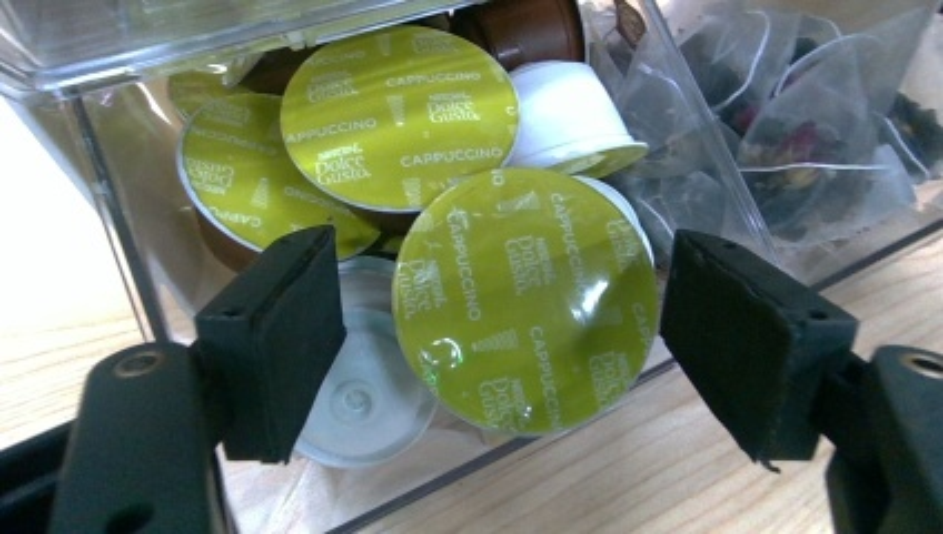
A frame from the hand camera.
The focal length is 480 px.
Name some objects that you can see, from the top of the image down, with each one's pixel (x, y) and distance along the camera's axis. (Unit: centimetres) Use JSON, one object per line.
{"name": "brown coffee capsule", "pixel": [517, 34], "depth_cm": 14.1}
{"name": "brown coffee capsule", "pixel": [274, 70], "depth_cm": 13.3}
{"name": "clear plastic box", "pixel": [90, 81], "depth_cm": 8.1}

